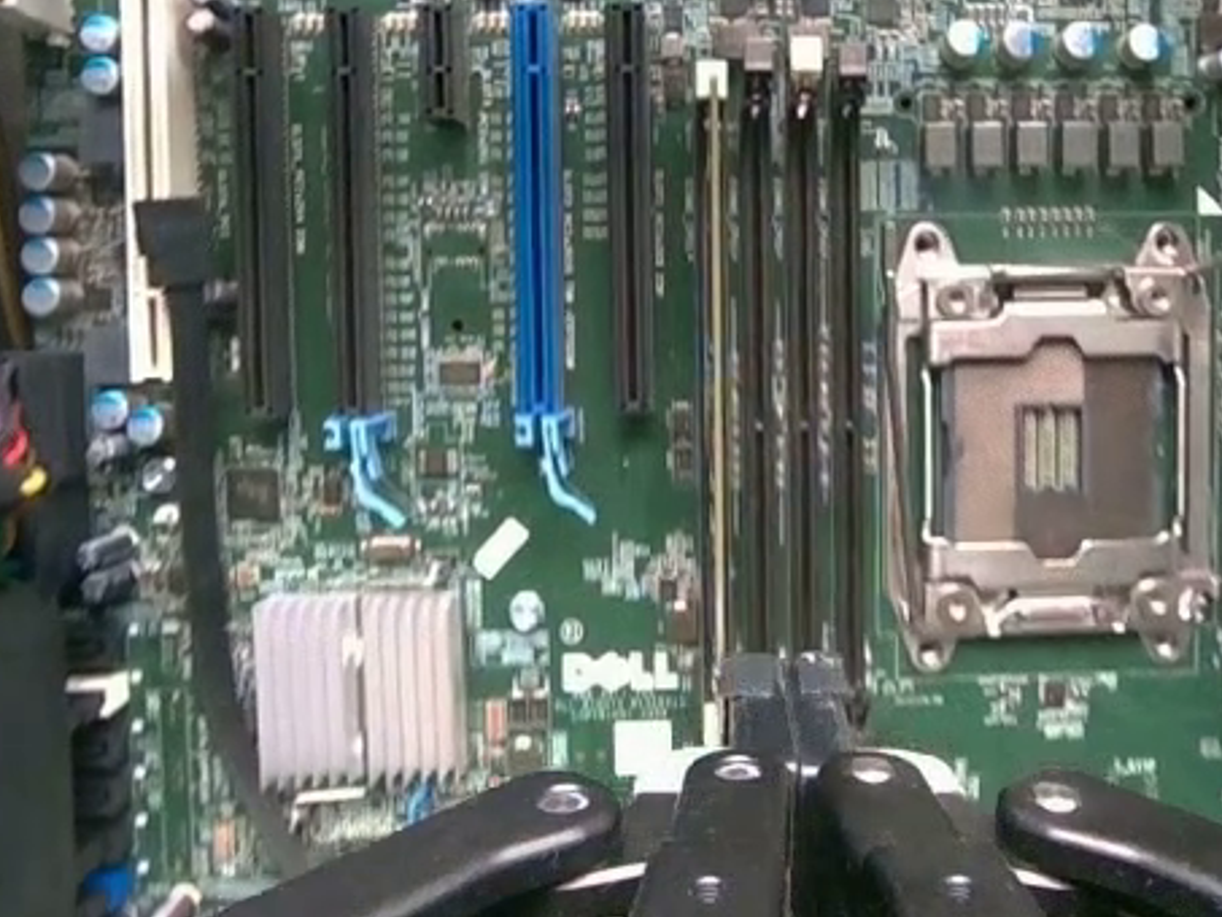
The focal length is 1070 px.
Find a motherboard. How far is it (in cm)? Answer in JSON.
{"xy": [632, 254], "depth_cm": 23.6}
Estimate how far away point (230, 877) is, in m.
0.24
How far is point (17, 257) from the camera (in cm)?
23.2
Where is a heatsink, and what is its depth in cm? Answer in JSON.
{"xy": [362, 670], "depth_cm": 23.5}
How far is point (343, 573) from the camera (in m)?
0.24
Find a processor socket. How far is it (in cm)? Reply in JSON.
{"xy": [1050, 387], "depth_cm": 24.2}
